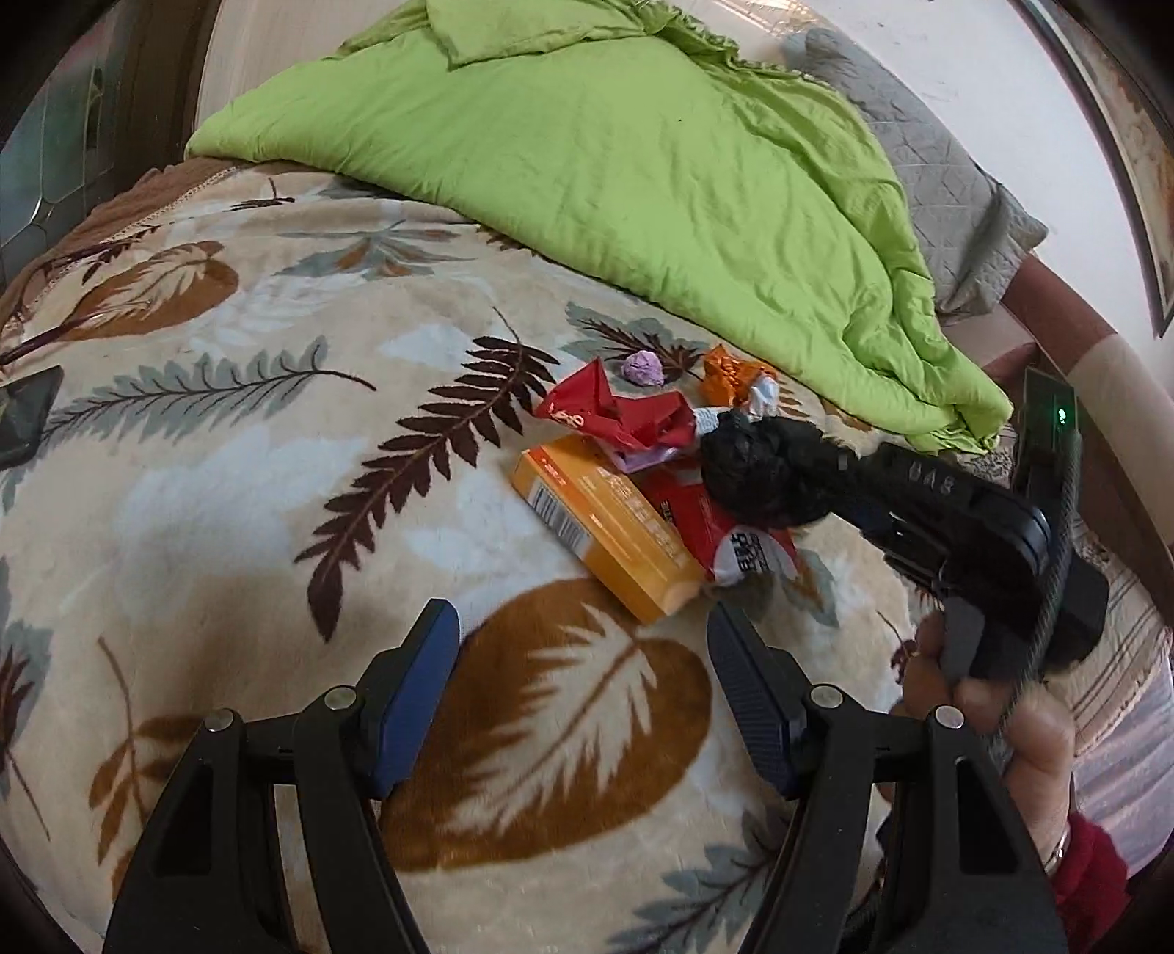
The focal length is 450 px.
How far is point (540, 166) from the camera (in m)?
0.375
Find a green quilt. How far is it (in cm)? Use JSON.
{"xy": [609, 133], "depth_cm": 38.7}
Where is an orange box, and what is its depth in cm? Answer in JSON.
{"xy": [596, 511], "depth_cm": 21.3}
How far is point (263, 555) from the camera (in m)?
0.146
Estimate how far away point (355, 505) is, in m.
0.179
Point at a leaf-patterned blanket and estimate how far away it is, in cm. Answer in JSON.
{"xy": [307, 369], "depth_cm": 20.3}
